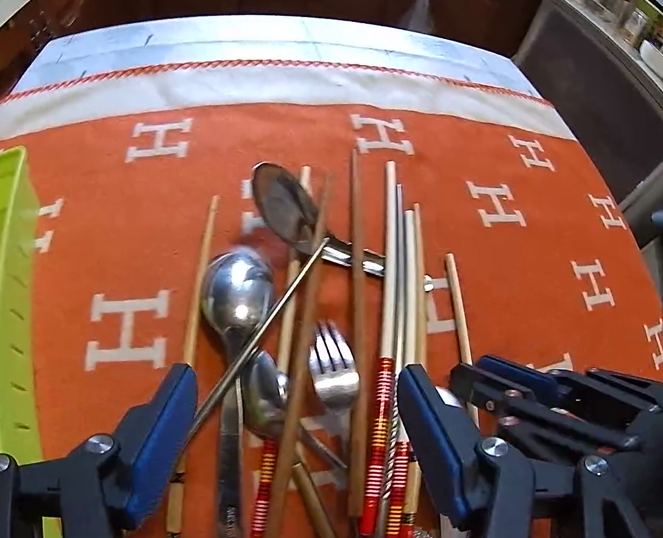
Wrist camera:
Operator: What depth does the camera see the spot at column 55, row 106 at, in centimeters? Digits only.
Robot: 24.9
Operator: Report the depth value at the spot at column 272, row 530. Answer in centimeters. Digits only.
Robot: 14.0
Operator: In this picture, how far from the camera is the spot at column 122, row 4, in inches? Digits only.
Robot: 24.6
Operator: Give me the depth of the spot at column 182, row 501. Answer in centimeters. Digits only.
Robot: 14.1
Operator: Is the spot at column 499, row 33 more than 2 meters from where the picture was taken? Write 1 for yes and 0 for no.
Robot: 0
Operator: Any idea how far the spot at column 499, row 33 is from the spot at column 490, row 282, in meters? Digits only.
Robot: 1.015
